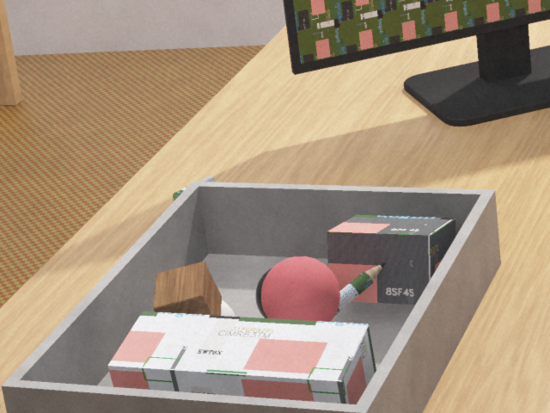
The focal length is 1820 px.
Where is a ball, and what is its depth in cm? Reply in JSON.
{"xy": [301, 291], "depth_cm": 150.5}
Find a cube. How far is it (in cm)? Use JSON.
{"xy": [187, 291], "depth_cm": 150.3}
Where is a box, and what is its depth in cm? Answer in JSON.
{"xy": [246, 357], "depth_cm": 142.3}
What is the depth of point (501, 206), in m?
1.808
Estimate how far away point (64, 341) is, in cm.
150.4
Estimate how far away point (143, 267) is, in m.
1.642
